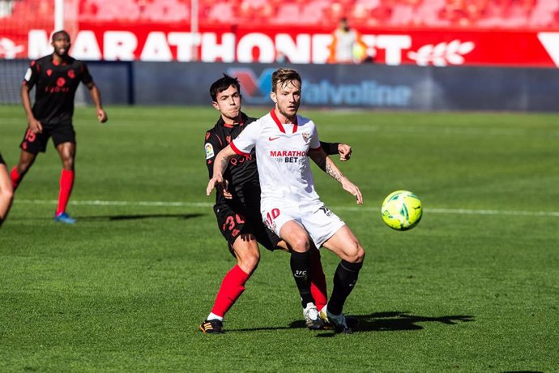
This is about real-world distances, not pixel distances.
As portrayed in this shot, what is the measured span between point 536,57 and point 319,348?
61.0m

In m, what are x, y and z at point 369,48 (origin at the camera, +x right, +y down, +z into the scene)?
(3.32, -5.08, 79.87)

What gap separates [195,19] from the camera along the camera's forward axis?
255 feet

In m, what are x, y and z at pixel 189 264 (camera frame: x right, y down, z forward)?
(-0.85, 0.74, 20.52)

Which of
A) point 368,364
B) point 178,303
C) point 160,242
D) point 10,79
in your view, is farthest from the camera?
point 10,79

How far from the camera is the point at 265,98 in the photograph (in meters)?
62.8

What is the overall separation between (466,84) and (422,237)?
38973 mm

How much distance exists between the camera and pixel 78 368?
1279cm

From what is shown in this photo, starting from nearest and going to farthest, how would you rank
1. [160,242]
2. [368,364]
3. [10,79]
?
[368,364] → [160,242] → [10,79]

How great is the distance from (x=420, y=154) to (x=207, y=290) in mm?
24385

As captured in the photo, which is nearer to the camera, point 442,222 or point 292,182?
point 292,182

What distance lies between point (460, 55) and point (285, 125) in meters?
61.6

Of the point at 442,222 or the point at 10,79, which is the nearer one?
the point at 442,222

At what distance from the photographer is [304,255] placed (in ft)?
47.7

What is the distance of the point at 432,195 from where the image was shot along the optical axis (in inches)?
1226

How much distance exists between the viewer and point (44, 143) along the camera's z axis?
2664 centimetres

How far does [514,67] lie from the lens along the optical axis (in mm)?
62062

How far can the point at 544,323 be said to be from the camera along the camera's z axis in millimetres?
15820

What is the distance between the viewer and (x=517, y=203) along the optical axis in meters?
30.0

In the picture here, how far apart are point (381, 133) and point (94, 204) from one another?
22390 mm

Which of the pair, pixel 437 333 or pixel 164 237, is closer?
pixel 437 333

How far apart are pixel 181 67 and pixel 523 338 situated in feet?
163

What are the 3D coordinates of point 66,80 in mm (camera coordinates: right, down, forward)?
(-2603, -1294, 26578)
